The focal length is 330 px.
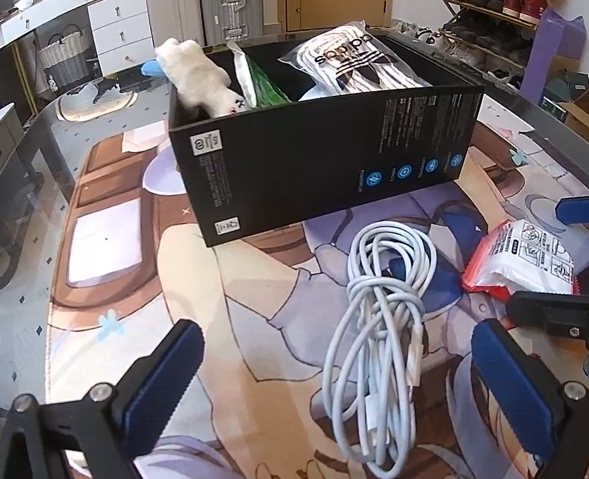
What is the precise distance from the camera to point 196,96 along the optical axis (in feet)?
0.546

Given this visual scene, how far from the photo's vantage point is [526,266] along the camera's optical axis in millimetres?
128

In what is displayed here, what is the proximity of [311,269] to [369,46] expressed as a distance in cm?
15.6

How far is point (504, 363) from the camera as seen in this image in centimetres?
7.8

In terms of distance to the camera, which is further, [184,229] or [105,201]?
[105,201]

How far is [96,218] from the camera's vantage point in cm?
20.7

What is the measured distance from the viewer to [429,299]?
15.2 cm

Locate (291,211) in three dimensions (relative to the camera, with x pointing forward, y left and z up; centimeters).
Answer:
(18.4, 0.2, 1.5)

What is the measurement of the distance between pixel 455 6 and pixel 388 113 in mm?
2041

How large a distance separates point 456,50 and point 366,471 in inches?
82.02

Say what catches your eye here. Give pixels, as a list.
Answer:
- woven basket [65, 53]

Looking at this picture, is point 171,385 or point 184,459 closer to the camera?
point 171,385

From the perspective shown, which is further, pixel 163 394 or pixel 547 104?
pixel 547 104

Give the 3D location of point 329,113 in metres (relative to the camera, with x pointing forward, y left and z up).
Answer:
(0.146, -0.016, 0.059)

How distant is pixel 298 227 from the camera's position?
189 mm

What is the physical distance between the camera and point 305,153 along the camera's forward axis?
0.519 feet

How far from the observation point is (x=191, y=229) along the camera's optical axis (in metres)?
0.194

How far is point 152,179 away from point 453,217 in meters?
0.216
